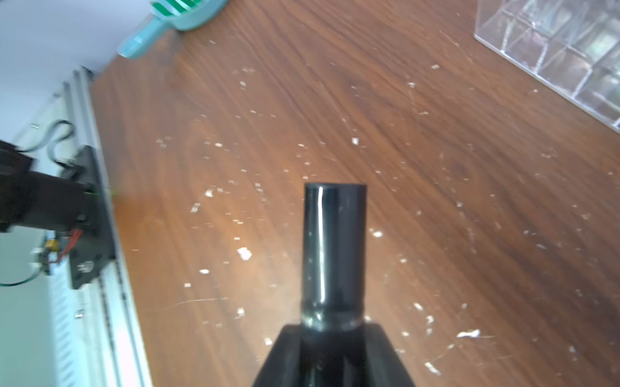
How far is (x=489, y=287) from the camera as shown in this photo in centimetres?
18.2

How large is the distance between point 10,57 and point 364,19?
59.6 cm

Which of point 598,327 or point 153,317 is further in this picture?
point 153,317

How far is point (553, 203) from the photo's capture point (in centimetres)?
17.9

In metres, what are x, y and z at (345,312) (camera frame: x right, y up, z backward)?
(0.012, -0.035, -0.088)

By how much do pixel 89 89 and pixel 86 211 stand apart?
0.245 metres

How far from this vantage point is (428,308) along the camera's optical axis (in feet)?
0.633

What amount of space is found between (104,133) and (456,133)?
1.604 ft

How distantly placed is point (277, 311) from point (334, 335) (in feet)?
0.536

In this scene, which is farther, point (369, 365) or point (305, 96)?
point (305, 96)

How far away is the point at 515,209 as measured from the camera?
18.7 cm

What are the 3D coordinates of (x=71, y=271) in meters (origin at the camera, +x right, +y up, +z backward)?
(-0.303, -0.091, -0.362)

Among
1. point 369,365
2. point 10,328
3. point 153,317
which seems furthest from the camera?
point 10,328

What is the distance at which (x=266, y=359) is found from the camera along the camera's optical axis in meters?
0.077

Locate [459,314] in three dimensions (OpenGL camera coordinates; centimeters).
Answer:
(10.0, -7.5, -18.5)

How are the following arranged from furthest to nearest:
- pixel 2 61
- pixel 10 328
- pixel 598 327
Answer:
1. pixel 2 61
2. pixel 10 328
3. pixel 598 327

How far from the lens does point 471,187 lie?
20.3 centimetres

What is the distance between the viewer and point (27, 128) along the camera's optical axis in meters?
0.544

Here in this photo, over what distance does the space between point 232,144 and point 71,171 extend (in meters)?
0.287

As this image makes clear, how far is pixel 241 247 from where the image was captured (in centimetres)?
27.1

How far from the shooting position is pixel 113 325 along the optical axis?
315mm

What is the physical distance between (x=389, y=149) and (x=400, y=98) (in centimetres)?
4.8

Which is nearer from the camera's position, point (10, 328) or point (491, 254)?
point (491, 254)
